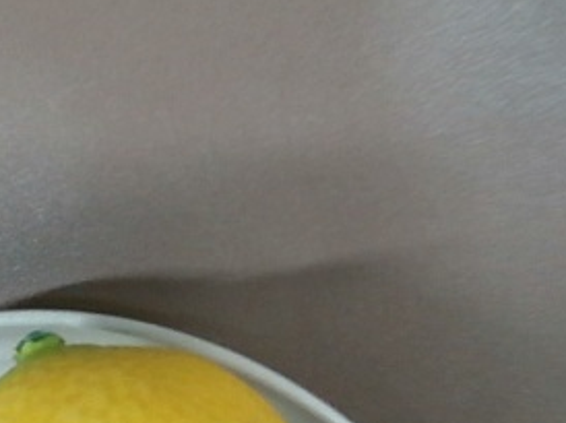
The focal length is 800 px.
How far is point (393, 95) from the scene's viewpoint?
168mm

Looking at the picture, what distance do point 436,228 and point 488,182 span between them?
1.4cm

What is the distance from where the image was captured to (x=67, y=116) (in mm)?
174

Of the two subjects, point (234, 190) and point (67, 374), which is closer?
point (67, 374)

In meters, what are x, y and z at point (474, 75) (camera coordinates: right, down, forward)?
(0.039, -0.028, 0.166)

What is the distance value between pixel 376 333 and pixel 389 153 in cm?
3.8

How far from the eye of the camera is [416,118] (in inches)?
6.61

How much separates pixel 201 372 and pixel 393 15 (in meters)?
0.084

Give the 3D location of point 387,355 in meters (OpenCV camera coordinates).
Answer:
(0.022, 0.031, 0.172)

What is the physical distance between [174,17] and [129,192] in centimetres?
3.9

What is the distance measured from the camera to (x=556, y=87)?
165 mm

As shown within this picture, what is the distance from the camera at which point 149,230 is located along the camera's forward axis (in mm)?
174

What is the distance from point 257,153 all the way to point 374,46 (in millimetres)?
33

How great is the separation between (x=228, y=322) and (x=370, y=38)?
0.222 ft

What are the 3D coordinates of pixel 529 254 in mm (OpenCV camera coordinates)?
(50, 9, 168)

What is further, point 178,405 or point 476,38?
point 476,38

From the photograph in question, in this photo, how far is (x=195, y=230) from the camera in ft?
0.568

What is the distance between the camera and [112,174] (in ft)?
0.571

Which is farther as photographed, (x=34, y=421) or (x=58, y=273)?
(x=58, y=273)

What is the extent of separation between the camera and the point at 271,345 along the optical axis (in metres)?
0.173

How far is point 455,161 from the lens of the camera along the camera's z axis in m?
0.168
